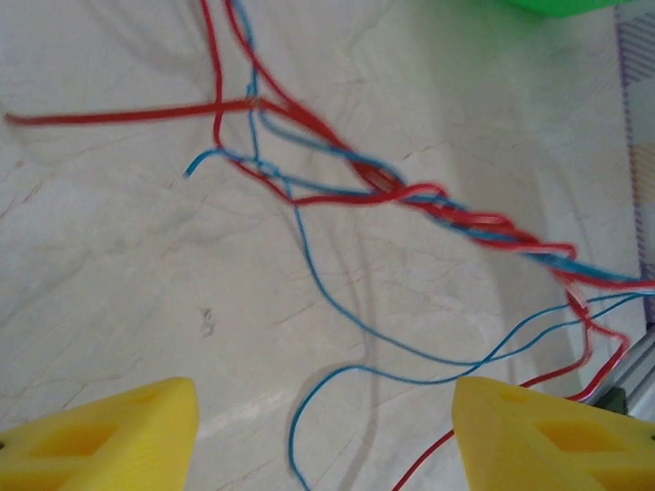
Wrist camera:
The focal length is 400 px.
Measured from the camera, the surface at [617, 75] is 0.510 metres away.
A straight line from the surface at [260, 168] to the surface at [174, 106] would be 0.045 metres long.
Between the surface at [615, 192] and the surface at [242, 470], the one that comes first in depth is the surface at [242, 470].
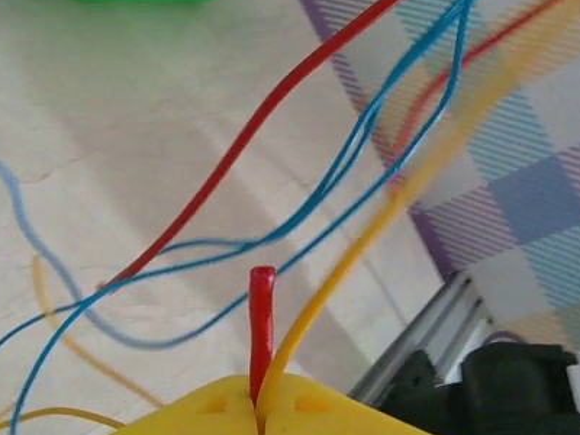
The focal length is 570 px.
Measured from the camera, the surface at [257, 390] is 0.084 metres away.
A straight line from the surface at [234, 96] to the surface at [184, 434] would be 0.462 metres long.
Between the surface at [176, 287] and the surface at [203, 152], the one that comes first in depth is the surface at [176, 287].
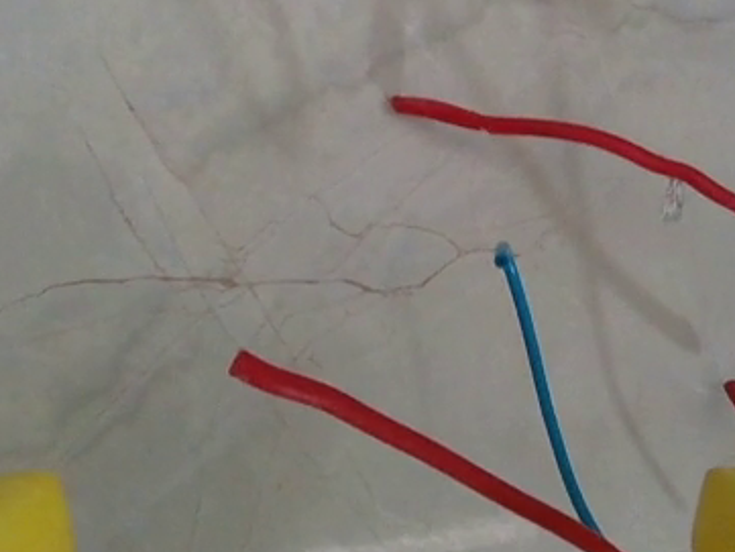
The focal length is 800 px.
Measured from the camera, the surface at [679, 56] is 0.154 metres away.
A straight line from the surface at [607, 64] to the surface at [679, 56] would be 0.018 metres long.
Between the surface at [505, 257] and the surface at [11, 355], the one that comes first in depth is the surface at [11, 355].
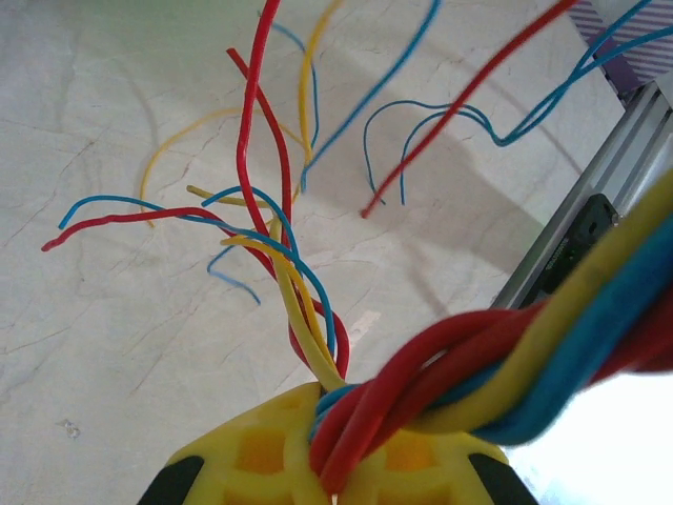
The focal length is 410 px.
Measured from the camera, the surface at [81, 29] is 0.244 metres away.
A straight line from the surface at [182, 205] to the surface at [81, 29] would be 0.119 metres long.
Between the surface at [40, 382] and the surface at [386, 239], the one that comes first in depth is the surface at [40, 382].
